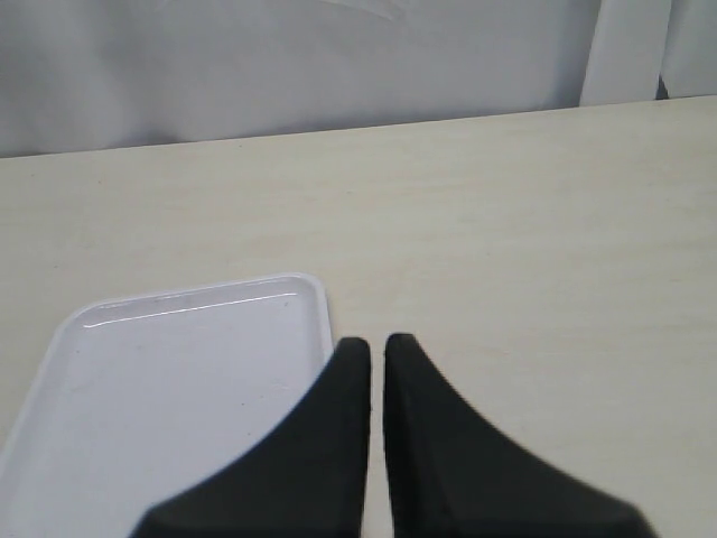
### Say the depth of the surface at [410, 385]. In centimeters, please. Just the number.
9.1

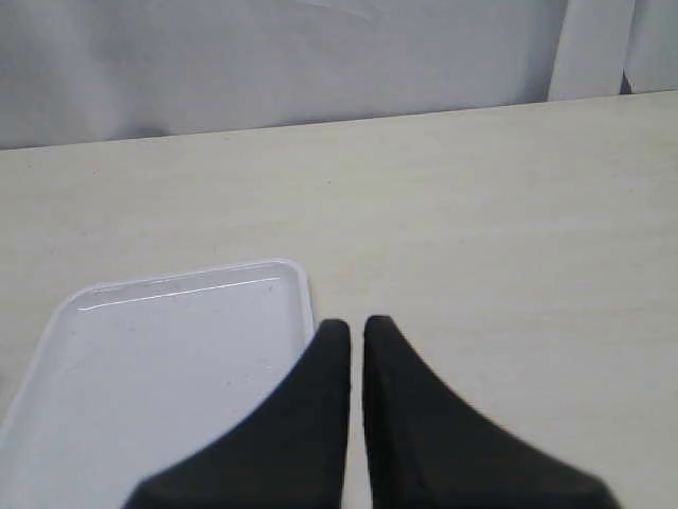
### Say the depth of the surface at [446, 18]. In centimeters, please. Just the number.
64.2

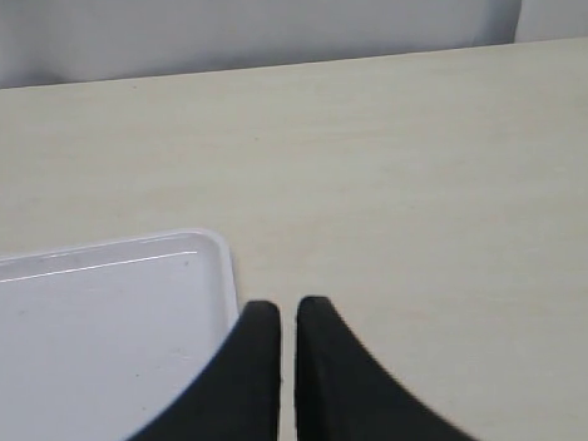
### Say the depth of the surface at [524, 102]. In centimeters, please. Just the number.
58.8

